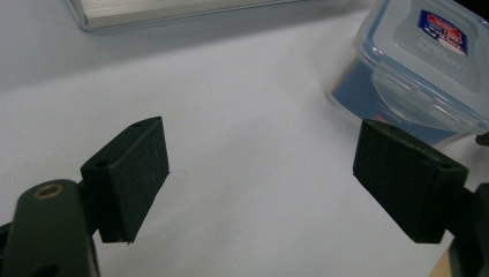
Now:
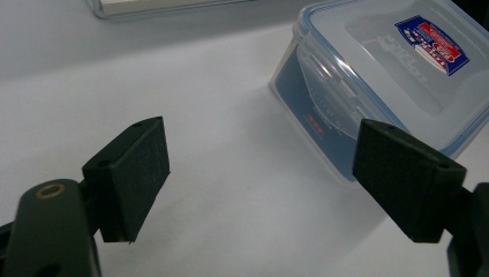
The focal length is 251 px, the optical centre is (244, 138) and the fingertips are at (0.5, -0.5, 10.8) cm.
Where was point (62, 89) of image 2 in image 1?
[50, 98]
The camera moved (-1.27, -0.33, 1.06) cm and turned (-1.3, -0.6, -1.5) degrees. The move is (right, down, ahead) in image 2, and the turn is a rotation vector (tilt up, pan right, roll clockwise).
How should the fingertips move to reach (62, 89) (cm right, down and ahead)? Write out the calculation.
Same point in image 1: (50, 98)
Lens distortion: small
Without the rotation = (50, 98) rotated by (1.3, 0.6, 1.5) degrees = (55, 87)
Parallax in x = 55 − 62 = -7 px, too small to triangulate
Depth ≈ 15.9 cm
Right of the camera = (x − centre x) × depth / focal length = (62 − 244) × 15.9 / 251 = -11.5 cm
Down from the camera = (y − centre y) × depth / focal length = (89 − 138) × 15.9 / 251 = -3.1 cm
From the fingertips = (right, down, depth) − fingertips = (-11.5, -3.1, 15.9) − (0.5, -0.5, 10.8) = (-12.0, -2.6, 5.1) cm
If I closed now, would that point be between the fingertips? no
